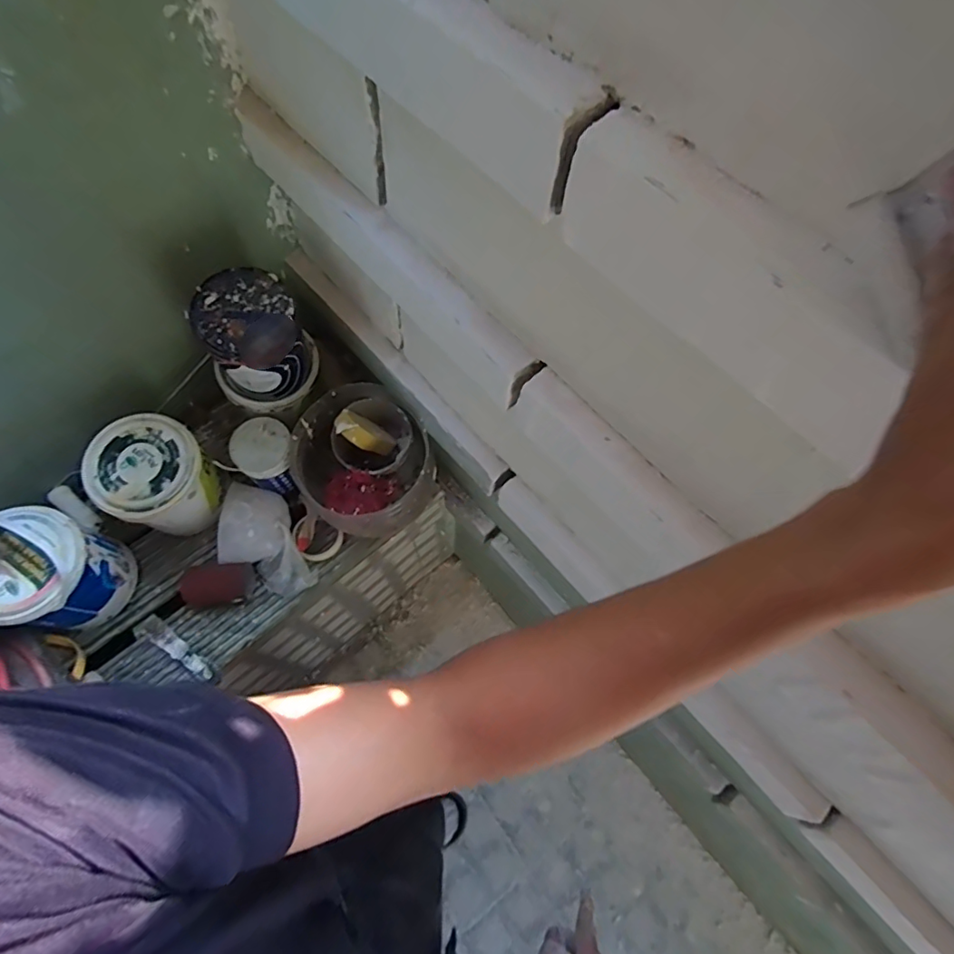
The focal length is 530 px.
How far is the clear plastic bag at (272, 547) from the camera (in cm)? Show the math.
Edge pixels: (269, 491), (270, 591)
Physical span: about 18.5 cm
Apparent span = sqrt((270 - 269)^2 + (591 - 491)^2) = 100 px
Depth = focal length * physical span / apparent span = 530 * 18.5 / 100 = 98.0 cm
